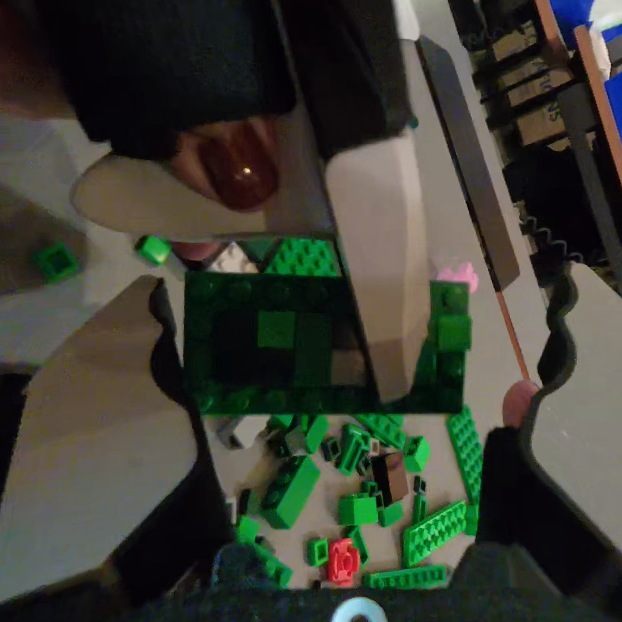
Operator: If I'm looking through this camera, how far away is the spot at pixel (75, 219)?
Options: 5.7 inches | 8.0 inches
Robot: 5.7 inches
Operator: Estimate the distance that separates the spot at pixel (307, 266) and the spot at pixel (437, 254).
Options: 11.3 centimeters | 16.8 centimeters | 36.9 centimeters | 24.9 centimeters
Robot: 16.8 centimeters
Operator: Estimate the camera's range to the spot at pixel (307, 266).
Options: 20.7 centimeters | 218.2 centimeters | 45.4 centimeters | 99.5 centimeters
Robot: 20.7 centimeters
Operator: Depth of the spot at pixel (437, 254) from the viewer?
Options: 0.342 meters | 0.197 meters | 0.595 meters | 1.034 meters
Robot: 0.342 meters
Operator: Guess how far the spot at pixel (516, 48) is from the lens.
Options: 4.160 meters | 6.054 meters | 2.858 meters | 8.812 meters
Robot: 2.858 meters
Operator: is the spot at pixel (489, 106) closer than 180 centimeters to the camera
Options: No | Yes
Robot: No
